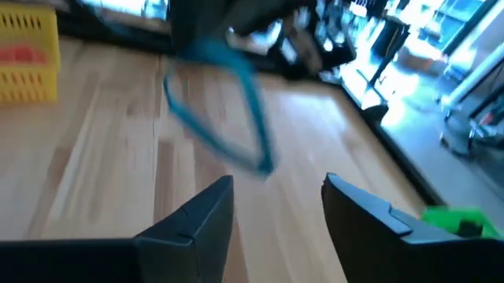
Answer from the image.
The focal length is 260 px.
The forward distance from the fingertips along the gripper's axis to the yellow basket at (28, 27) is 29.0cm.
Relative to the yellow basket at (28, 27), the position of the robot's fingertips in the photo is lower.
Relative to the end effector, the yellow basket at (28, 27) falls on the left.
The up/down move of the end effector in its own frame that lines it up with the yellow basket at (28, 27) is 8.0cm up.
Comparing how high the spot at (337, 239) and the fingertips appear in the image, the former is lower.
